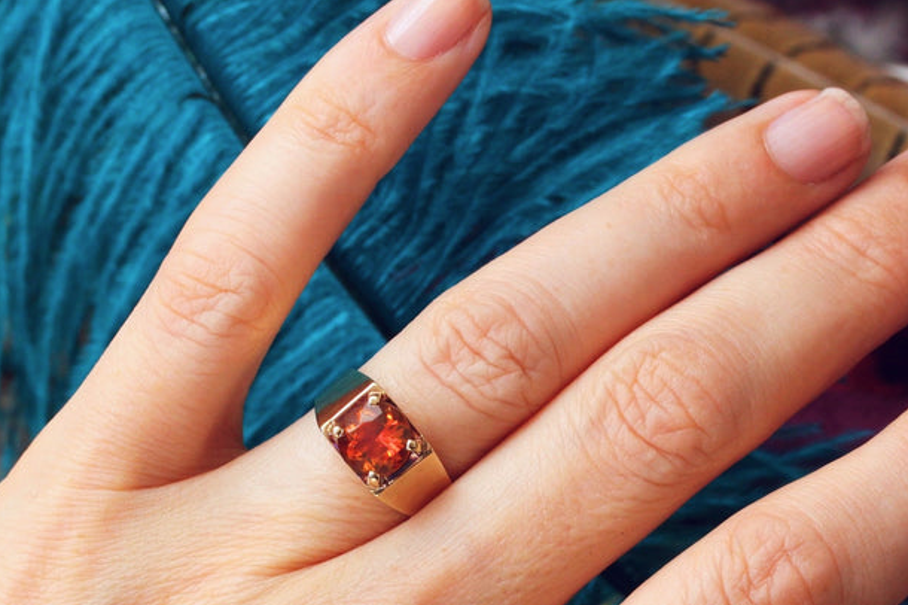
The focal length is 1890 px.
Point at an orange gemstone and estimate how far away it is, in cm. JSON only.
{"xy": [375, 438], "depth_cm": 21.2}
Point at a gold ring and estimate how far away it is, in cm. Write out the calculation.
Location: (380, 443)
Endpoints: (331, 386), (427, 499)
Apparent span = sqrt((427 - 331)^2 + (499 - 386)^2) = 148 px
Real span ≈ 1.7 cm
Distance = focal length * real span / apparent span = 1890 * 1.7 / 148 = 21.7 cm
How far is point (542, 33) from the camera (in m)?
0.242
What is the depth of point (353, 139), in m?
0.220
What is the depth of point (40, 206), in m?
0.253
